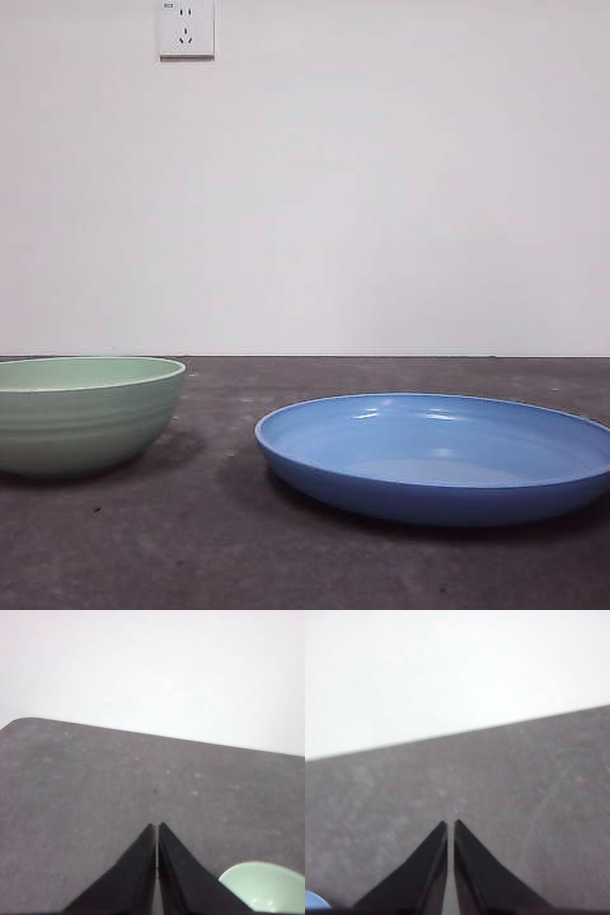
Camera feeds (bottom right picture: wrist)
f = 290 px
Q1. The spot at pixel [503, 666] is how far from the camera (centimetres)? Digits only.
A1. 67.1

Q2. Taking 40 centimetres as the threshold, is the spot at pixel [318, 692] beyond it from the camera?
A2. Yes

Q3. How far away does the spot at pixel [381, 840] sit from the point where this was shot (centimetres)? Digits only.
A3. 41.8

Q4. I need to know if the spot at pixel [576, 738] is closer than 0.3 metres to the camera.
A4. No

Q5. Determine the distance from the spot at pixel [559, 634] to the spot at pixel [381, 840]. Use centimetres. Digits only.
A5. 56.4

